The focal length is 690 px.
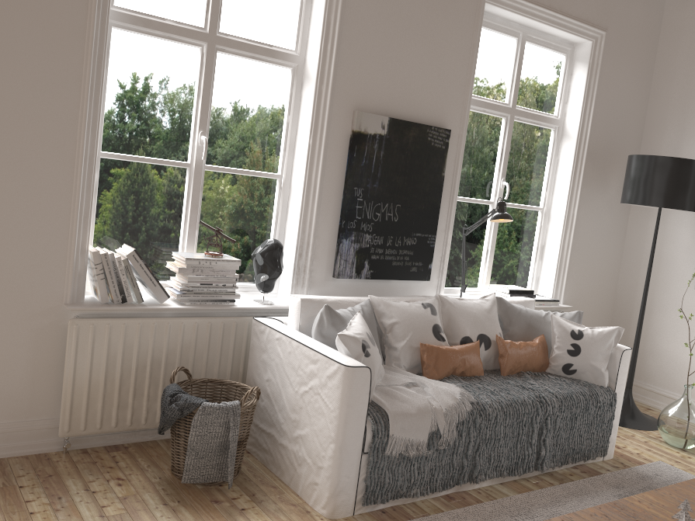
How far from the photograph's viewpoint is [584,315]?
16.8 feet

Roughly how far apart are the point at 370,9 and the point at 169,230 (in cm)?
157

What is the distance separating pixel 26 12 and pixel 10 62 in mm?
210

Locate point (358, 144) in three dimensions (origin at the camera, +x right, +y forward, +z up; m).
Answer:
(0.06, 3.69, 0.62)

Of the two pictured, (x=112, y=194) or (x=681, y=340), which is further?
(x=681, y=340)

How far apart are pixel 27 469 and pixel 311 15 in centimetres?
255

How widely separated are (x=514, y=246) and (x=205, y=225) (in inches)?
94.9

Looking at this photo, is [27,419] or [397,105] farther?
[397,105]

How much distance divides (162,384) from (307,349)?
2.59 ft

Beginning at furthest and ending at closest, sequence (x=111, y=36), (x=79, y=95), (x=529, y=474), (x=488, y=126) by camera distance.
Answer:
(x=488, y=126), (x=529, y=474), (x=111, y=36), (x=79, y=95)

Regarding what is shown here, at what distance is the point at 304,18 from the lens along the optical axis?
362cm

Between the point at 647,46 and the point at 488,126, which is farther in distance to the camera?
the point at 647,46

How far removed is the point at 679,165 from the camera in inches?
167

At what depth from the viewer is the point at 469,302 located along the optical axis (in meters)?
3.81

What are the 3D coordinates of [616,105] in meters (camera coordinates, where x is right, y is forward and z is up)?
(1.94, 4.93, 1.12)

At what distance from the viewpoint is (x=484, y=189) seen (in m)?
4.62

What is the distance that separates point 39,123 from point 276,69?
127 centimetres

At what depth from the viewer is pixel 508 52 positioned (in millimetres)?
4535

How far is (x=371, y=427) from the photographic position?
2.81 m

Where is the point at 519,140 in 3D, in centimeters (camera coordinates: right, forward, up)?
(119, 473, 83)

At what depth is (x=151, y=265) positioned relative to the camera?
3.42 m

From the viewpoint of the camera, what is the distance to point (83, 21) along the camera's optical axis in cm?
287

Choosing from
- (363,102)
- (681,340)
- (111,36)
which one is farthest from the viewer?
(681,340)
